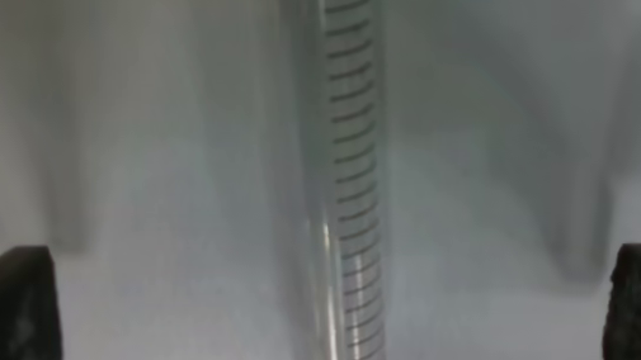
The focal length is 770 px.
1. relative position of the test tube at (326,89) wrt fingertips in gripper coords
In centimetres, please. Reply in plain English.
To land the fingertips on the test tube at (326,89), translate the gripper 0.1 cm right, 2.7 cm up and 1.9 cm forward.
